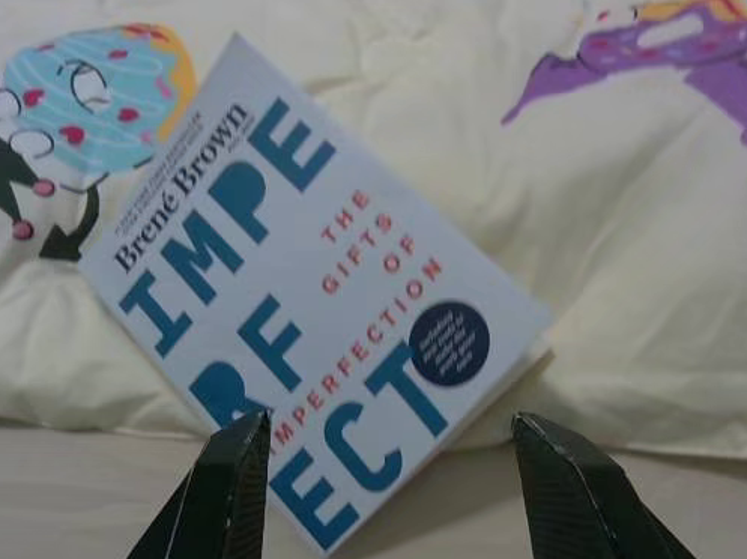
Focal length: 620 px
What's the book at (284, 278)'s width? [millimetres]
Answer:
137 millimetres.
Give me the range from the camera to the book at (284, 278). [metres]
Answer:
0.270 metres.
